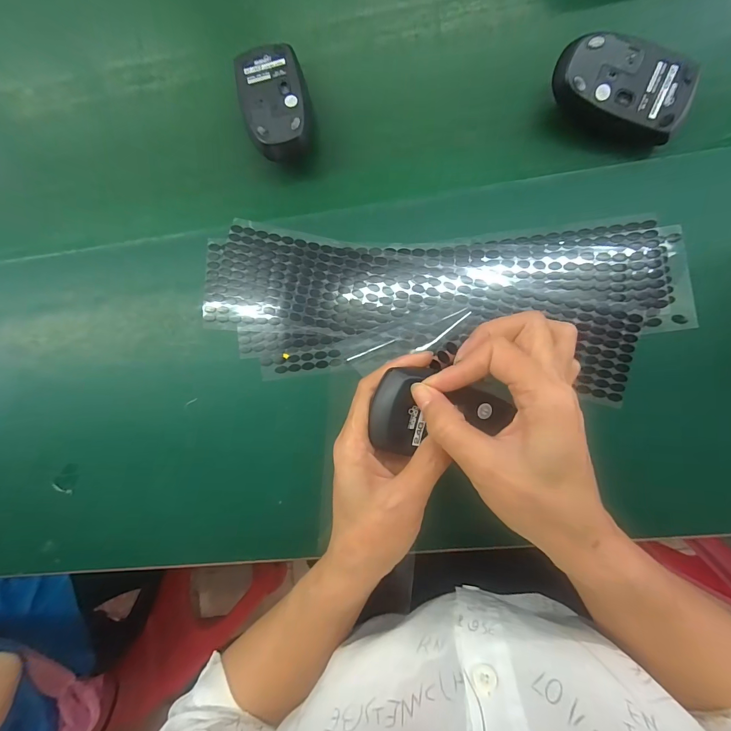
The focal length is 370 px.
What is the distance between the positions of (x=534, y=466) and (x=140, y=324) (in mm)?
338

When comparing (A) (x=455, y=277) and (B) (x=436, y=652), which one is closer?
(B) (x=436, y=652)

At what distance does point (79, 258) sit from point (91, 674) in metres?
0.565

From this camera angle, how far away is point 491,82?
1.035ft

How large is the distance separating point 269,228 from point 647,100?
311 millimetres

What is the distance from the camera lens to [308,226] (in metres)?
0.325

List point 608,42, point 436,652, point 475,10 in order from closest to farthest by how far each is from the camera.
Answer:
point 436,652 → point 608,42 → point 475,10

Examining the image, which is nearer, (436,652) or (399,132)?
(436,652)

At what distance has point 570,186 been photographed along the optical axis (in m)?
0.295

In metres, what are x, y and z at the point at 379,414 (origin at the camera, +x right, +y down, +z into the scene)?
(0.009, 0.030, 0.226)

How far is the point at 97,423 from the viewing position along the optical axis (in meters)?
0.342

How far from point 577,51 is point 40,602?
0.812 metres

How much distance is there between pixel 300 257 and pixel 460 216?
0.139 meters

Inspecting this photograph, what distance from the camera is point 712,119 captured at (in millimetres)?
298

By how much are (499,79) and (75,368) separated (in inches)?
18.03

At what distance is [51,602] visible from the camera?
0.478m

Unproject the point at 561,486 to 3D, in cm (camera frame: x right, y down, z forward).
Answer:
(9.2, 5.7, 17.2)

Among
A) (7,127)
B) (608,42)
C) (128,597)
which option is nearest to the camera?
(608,42)

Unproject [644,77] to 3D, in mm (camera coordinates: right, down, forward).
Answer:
(205, -213, 271)

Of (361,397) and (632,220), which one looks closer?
(361,397)

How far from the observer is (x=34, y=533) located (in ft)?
1.127

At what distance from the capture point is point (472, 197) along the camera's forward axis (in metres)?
0.302

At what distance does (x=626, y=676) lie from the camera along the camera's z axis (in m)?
0.192
